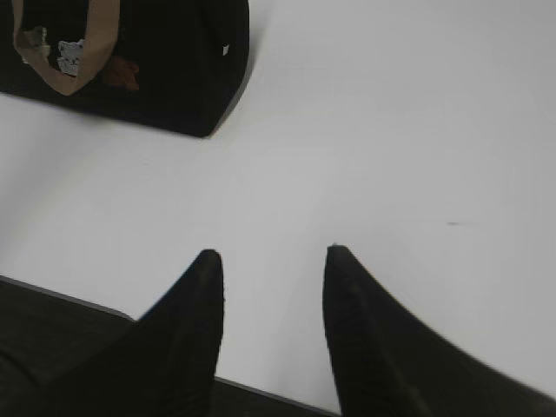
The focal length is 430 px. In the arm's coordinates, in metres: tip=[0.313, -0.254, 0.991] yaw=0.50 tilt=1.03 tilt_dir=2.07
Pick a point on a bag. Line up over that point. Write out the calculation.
Bag: pixel (174, 61)
Spot straight below the gripper: (266, 407)
Offset right in the picture ≈ -0.084 m
Offset up in the picture ≈ 0.267 m
Picture right, in the arm's axes = (cos(yaw), sin(yaw)) = (cos(0.50), sin(0.50)) = (0.878, 0.479)
Picture up, in the arm's axes = (-sin(yaw), cos(yaw)) = (-0.479, 0.878)
Move = offset right × picture right + offset up × picture up = -0.084 × (0.878, 0.479) + 0.267 × (-0.479, 0.878) = (-0.202, 0.194) m
Goal = tip + move = (0.313, -0.254) + (-0.202, 0.194) = (0.111, -0.060) m
Distance to move = √((-0.202)² + 0.194²) = 0.280 m
Lined up to begin with (within 0.02 m)? 0.280 ≥ 0.02, so no
